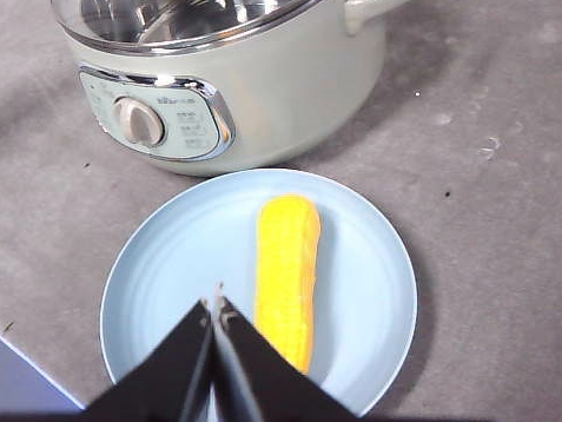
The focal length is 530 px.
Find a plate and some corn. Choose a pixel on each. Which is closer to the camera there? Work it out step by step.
Plate: at (196, 245), depth ≈ 38.7 cm
Corn: at (290, 219), depth ≈ 34.5 cm
Compare the depths: 34.5 < 38.7
Closer: corn
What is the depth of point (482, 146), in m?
0.383
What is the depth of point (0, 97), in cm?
57.6
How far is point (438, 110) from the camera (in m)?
0.413
